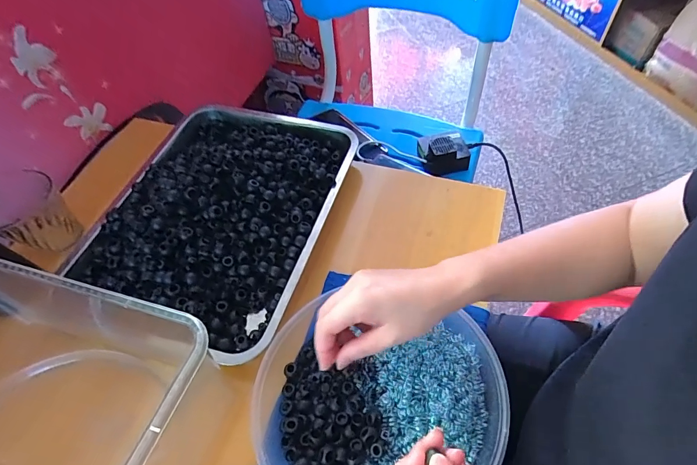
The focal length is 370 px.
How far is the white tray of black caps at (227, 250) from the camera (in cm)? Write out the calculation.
Edges: (346, 129), (215, 362)
True span: about 32.5 cm
Span in the image = sqrt((346 - 215)^2 + (362 - 129)^2) = 267 px
Depth = focal length * true span / span in the image = 370 * 32.5 / 267 = 45.0 cm
